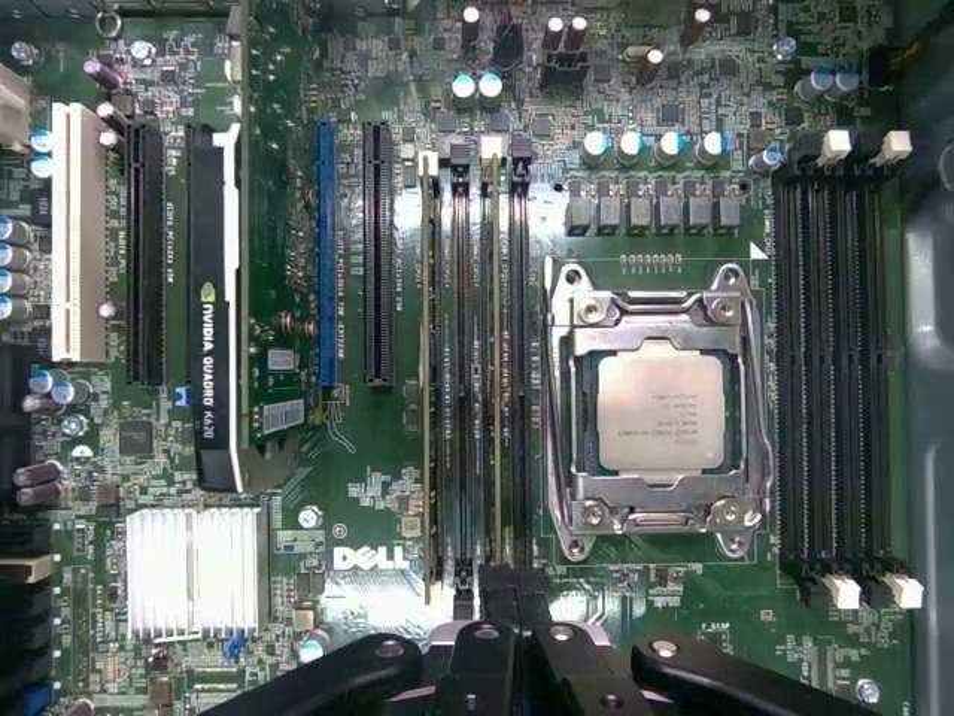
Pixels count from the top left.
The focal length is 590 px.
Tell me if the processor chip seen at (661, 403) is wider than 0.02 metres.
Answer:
Yes.
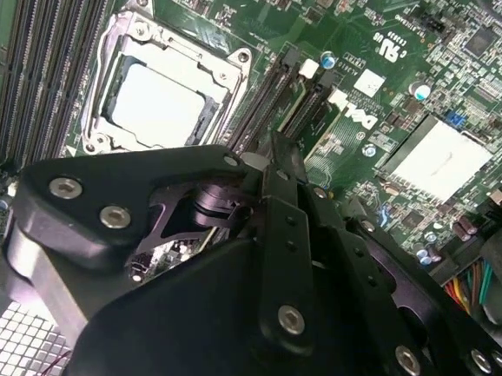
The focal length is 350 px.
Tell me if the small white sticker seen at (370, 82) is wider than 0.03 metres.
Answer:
No.
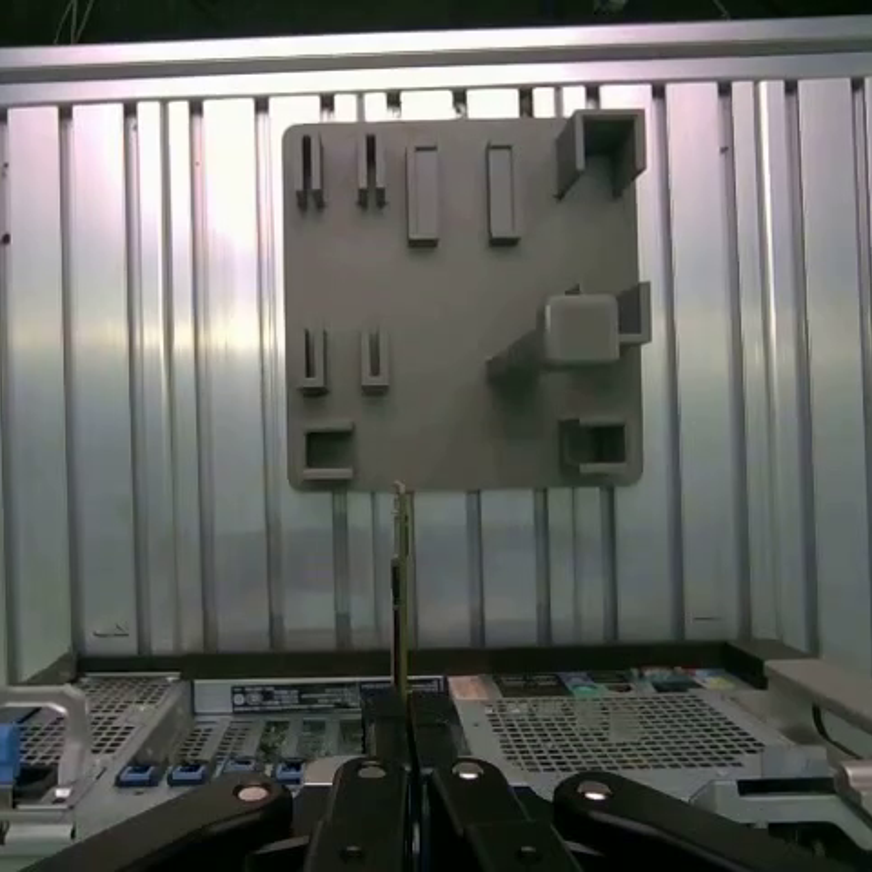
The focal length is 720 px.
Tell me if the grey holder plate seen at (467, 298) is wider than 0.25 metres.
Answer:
No.
